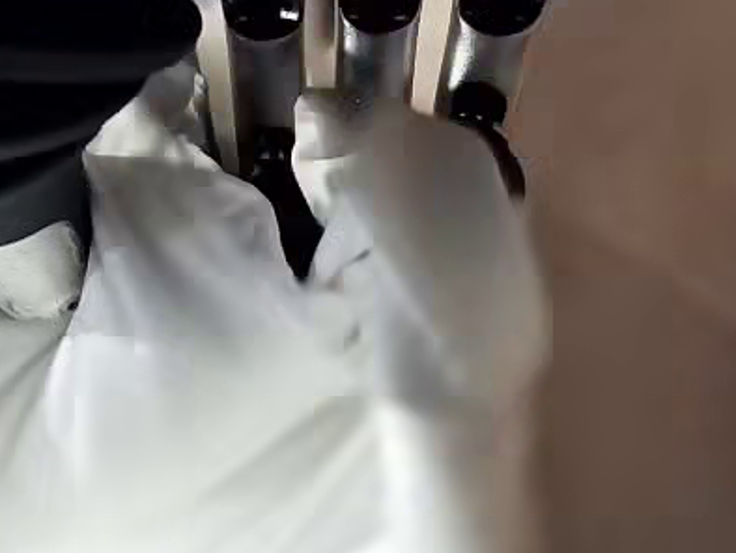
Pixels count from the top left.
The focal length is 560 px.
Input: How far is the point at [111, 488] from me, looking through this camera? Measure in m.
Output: about 0.093m
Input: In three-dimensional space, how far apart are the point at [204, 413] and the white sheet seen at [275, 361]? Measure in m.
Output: about 0.015m
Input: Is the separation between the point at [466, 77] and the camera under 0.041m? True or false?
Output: false
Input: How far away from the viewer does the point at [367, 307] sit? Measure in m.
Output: about 0.088m
